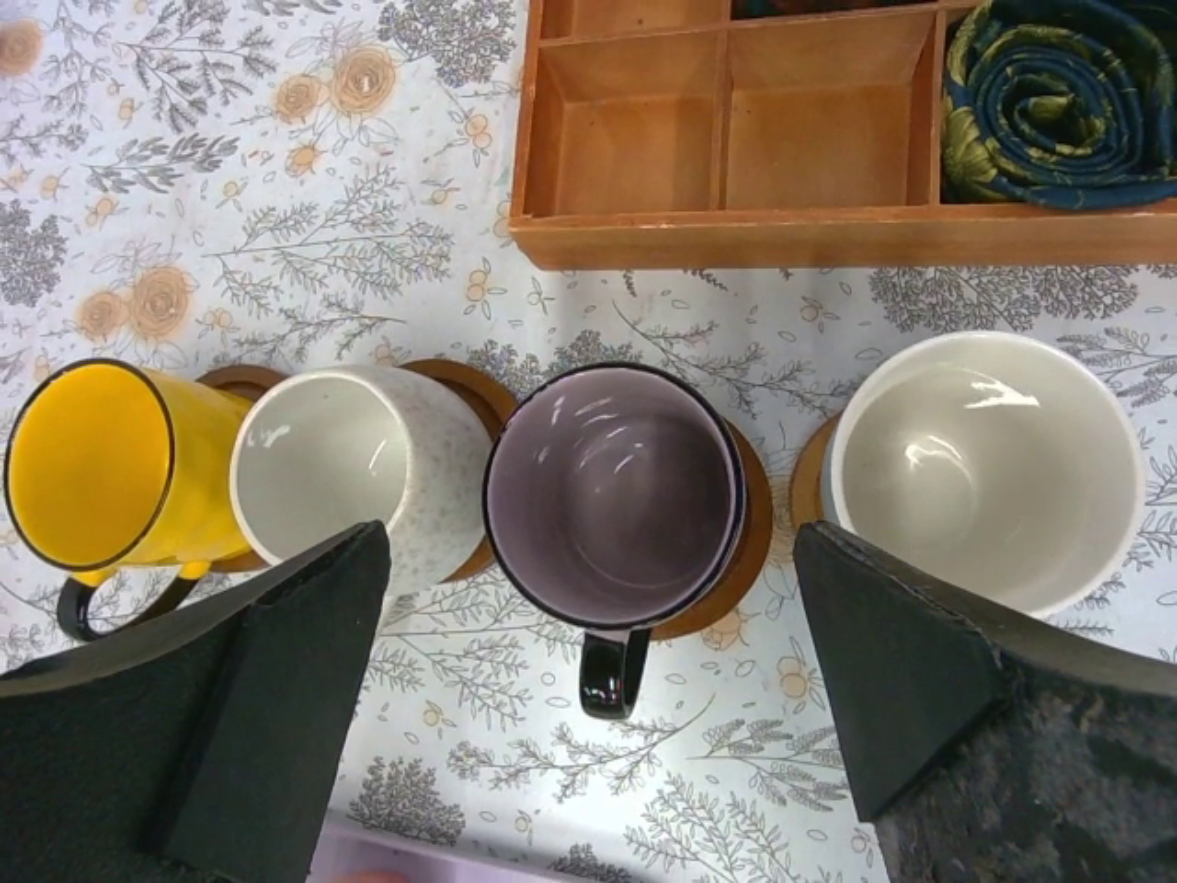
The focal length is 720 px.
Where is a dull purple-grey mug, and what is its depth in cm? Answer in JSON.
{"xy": [615, 497], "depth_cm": 32.3}
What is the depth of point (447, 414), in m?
0.28
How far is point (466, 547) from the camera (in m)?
0.30
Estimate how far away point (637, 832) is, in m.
0.32
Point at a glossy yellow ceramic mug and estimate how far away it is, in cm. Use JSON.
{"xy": [120, 449], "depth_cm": 34.3}
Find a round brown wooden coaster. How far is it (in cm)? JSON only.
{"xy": [729, 596], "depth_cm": 30.9}
